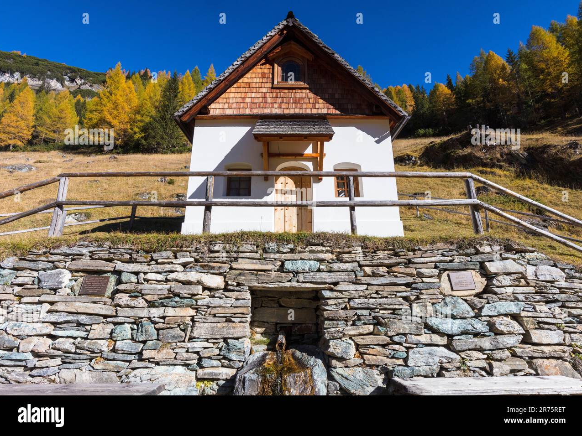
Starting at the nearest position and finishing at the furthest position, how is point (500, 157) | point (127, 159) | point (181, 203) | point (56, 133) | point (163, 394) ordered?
point (163, 394)
point (181, 203)
point (500, 157)
point (127, 159)
point (56, 133)

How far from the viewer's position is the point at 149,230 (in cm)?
982

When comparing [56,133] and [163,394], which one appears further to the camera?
[56,133]

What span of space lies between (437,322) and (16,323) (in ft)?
21.3

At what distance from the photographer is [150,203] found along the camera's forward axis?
532 cm

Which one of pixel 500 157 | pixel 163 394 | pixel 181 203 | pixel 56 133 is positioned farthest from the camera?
pixel 56 133

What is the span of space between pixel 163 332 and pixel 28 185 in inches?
160

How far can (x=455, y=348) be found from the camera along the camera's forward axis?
439 cm

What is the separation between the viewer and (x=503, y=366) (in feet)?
14.2

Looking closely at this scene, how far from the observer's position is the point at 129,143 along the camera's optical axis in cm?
3921

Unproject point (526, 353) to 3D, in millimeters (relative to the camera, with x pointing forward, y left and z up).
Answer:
(4409, -3628, -2085)

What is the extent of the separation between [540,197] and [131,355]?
63.6 ft

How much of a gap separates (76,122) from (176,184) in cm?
4935

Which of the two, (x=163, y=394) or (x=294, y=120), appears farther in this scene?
(x=294, y=120)

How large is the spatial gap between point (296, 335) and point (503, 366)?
10.5 ft

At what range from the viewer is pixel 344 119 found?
9722 millimetres

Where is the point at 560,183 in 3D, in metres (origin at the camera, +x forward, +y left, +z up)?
(17.31, -16.28, 2.08)

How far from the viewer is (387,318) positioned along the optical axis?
4520 millimetres

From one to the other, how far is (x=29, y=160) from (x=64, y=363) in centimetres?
3856

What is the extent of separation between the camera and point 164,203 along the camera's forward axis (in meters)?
5.17

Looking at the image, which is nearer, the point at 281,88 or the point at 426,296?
the point at 426,296

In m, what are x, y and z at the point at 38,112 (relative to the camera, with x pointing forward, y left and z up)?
(51.26, 45.10, 18.76)

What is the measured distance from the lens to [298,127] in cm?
862
